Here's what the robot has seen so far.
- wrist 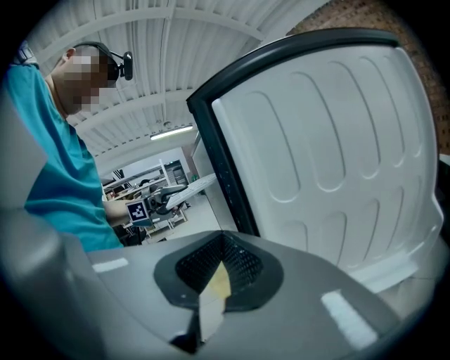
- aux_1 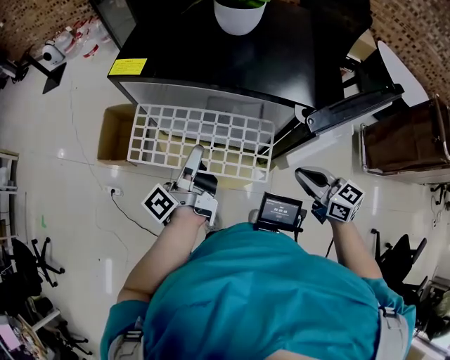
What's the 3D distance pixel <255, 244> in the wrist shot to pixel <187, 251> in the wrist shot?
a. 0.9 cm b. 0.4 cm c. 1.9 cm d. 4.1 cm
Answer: d
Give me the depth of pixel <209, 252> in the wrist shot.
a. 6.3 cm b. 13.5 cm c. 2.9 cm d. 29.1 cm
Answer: a
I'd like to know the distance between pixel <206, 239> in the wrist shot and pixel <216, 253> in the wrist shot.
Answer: 1.9 cm.
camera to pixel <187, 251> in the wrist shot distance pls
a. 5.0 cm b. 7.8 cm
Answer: a
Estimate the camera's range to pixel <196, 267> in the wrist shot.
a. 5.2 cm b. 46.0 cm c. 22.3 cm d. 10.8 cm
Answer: a
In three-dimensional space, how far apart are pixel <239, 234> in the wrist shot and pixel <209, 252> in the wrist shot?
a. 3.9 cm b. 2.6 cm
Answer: b
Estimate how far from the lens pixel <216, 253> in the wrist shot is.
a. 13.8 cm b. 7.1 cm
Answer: b
